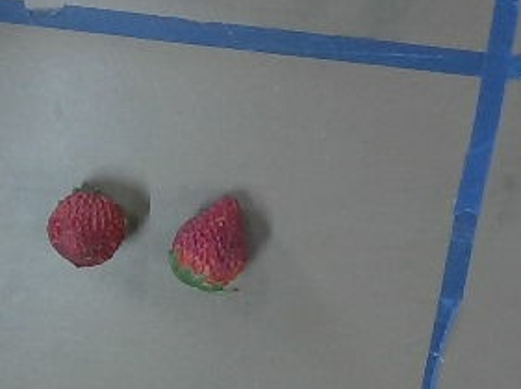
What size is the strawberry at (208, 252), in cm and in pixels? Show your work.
Real size ≈ 3.4 cm
Opposite edges: (181, 279), (242, 219)
Size in pixels = √((242 − 181)² + (279 − 219)²) = 86 px
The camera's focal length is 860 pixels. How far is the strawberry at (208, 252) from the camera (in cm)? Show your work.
Distance from the camera = focal length × real size / size in pixels = 860 × 3.4 / 86 = 34.0 cm
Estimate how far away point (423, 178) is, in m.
0.353
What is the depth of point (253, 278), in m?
0.371
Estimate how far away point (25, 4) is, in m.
0.343
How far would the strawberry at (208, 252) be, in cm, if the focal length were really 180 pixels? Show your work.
Distance from the camera = focal length × real size / size in pixels = 180 × 3.4 / 86 = 7.1 cm
